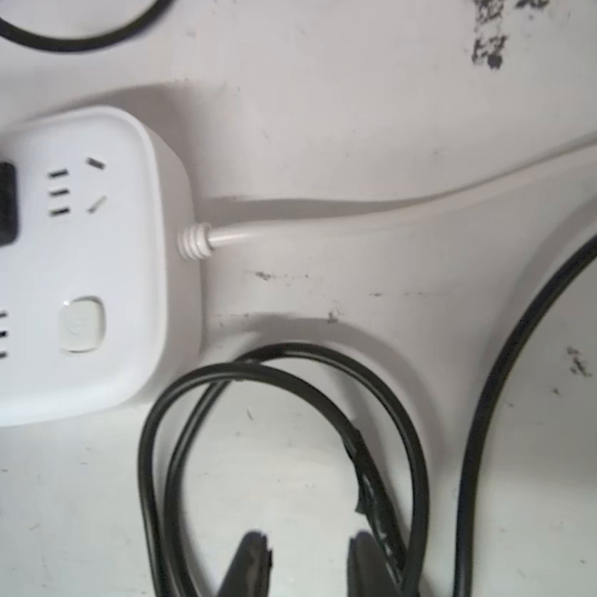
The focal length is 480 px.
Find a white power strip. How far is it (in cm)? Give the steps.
Pixel: (59, 325)
Edges: (35, 122), (66, 416)
Apparent size = √((66 − 35)² + (416 − 122)²) = 296 px
Actual size ≈ 9.5 cm
Depth = focal length × actual size / apparent size = 480 × 9.5 / 296 = 15.4 cm
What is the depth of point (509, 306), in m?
0.15
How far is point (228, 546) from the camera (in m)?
0.16
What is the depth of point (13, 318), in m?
0.16
